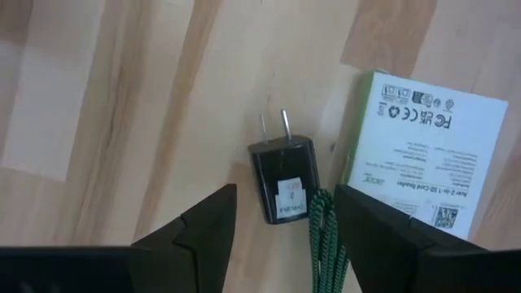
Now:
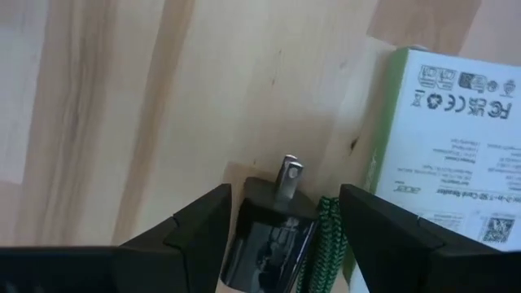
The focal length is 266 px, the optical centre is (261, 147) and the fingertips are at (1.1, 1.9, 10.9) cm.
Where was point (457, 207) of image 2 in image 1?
[413, 196]
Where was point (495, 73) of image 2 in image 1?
[439, 93]
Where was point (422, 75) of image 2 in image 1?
[384, 91]
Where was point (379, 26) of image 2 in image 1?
[349, 54]
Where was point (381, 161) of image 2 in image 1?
[353, 157]
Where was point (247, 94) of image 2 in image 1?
[248, 107]
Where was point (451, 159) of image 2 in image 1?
[407, 158]
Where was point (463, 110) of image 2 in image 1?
[416, 119]
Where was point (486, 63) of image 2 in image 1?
[432, 86]
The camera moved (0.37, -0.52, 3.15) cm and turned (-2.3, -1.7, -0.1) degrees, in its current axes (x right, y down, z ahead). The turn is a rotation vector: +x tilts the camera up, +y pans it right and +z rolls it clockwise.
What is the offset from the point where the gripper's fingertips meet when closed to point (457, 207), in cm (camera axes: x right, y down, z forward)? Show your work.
In image 1: (413, 196)
Lens distortion: small
With the camera's turn undone = (413, 196) rotated by (2.3, 1.7, 0.1) degrees = (423, 186)
Disparity in x = 423 - 457 = -34 px
Pixels from centre = 423 - 261 = 162 px
Depth = (focal length · move right - pixels from centre · move ahead) / disparity = (266 · 0.37 - 162 · 3.15) / (-34) = (98.42 - 510.3) / (-34) = -411.88 / (-34) = 12.1 cm
Right of the camera = (x - centre x) · depth / focal length = (457 - 261) · 12.1 / 266 = 8.9 cm
Down from the camera = (y - centre y) · depth / focal length = (207 - 147) · 12.1 / 266 = 2.7 cm
Offset = (right, down, depth) - fingertips = (8.9, 2.7, 12.1) - (1.1, 1.9, 10.9) = (7.8, 0.8, 1.2) cm
Would the fingertips close on that exact spot? no
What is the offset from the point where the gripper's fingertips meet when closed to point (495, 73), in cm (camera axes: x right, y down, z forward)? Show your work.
In image 1: (439, 93)
Lens distortion: small
With the camera's turn undone = (439, 93) rotated by (2.3, 1.7, 0.1) degrees = (452, 81)
Disparity in x = 452 - 495 = -43 px
Pixels from centre = 452 - 261 = 191 px
Depth = (focal length · move right - pixels from centre · move ahead) / disparity = (266 · 0.37 - 191 · 3.15) / (-43) = (98.42 - 601.65) / (-43) = -503.23 / (-43) = 11.7 cm
Right of the camera = (x - centre x) · depth / focal length = (495 - 261) · 11.7 / 266 = 10.3 cm
Down from the camera = (y - centre y) · depth / focal length = (73 - 147) · 11.7 / 266 = -3.3 cm
Offset = (right, down, depth) - fingertips = (10.3, -3.3, 11.7) - (1.1, 1.9, 10.9) = (9.2, -5.2, 0.8) cm
Would the fingertips close on that exact spot? no
